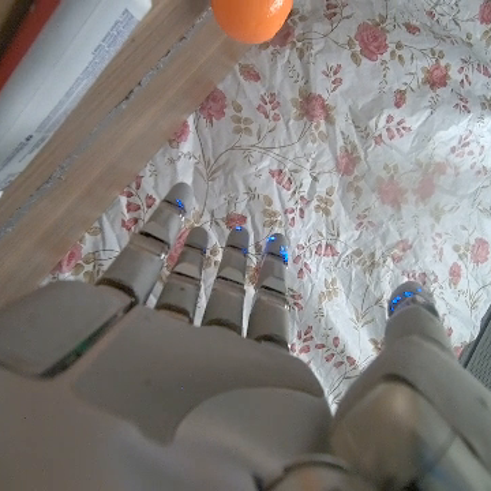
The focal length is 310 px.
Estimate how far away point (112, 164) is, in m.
0.394
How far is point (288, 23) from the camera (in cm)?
62.4
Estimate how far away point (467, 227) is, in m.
0.740
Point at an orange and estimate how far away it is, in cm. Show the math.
Location: (251, 19)
Edges: (217, 21), (283, 21)
Size in pixels = 283 - 217 = 66 px
True size ≈ 5.8 cm
Distance = focal length · true size / size in pixels = 310 · 5.8 / 66 = 27.2 cm
